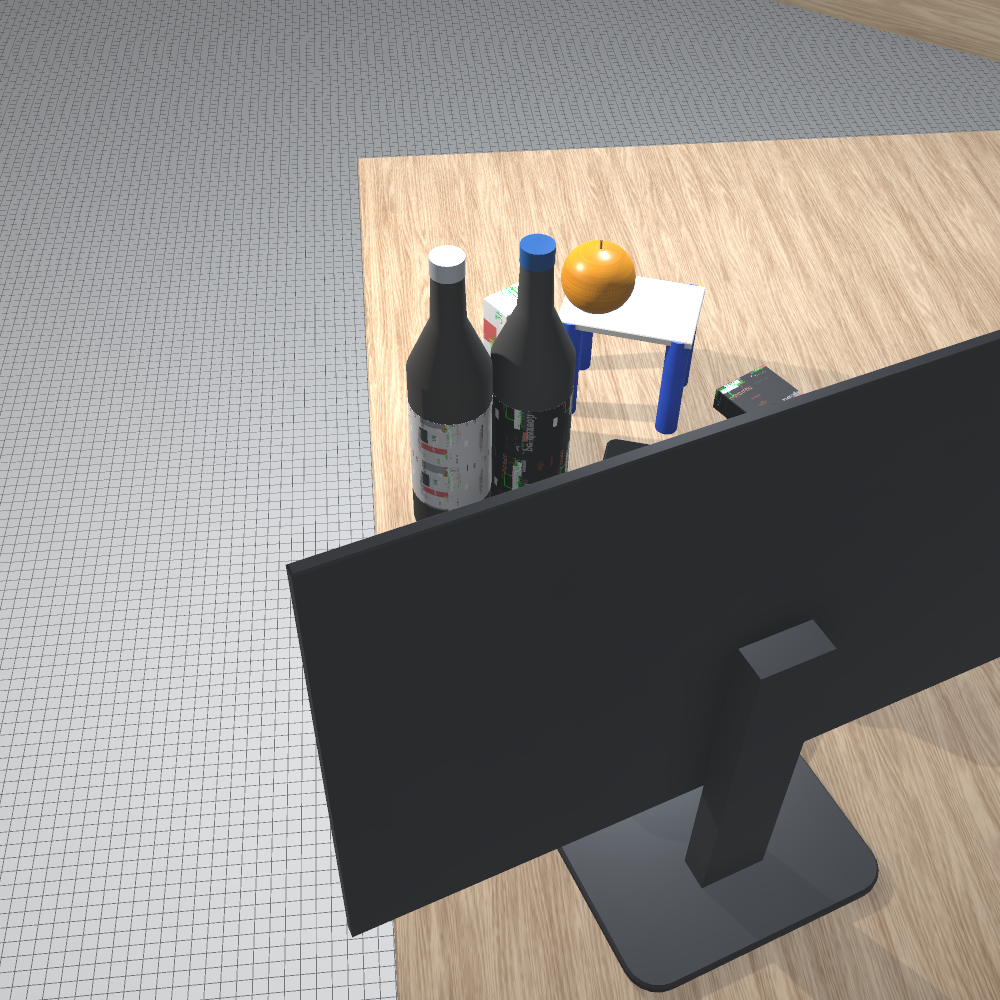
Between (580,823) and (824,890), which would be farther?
(824,890)

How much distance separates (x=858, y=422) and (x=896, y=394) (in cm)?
2.4

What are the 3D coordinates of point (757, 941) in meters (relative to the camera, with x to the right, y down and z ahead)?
(0.189, 0.324, 0.902)

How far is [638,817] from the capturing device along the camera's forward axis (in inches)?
38.23

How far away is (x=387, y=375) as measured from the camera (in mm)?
1352

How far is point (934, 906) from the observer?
3.062 ft

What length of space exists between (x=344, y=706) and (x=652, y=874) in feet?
1.379

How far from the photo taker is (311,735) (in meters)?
1.809

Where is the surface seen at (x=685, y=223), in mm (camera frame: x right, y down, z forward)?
(236, -352, 1565)

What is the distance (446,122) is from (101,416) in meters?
1.245

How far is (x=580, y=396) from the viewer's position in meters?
1.332

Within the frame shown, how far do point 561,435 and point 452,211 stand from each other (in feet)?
1.833

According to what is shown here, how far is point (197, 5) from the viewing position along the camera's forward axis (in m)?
3.468

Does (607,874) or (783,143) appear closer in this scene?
(607,874)

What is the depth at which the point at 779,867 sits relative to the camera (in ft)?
3.094

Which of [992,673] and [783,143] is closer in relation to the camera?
[992,673]

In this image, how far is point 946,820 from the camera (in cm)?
98.4
